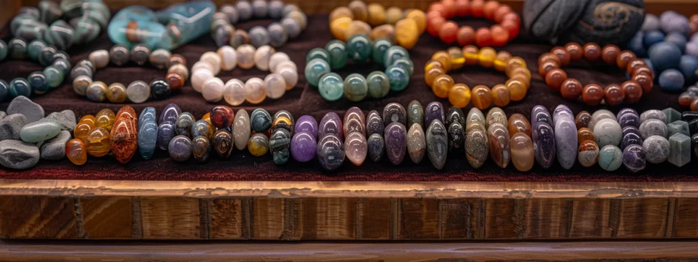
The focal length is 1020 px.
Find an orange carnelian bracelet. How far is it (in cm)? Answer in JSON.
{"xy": [477, 91], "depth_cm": 67.2}
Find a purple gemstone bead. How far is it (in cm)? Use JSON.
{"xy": [544, 144], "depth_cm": 61.5}
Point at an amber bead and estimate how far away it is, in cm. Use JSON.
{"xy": [125, 134], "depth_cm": 62.0}
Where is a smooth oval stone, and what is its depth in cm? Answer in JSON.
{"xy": [566, 142], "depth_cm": 61.7}
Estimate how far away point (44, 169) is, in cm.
61.1
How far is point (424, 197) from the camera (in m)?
0.59
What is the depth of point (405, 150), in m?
0.62
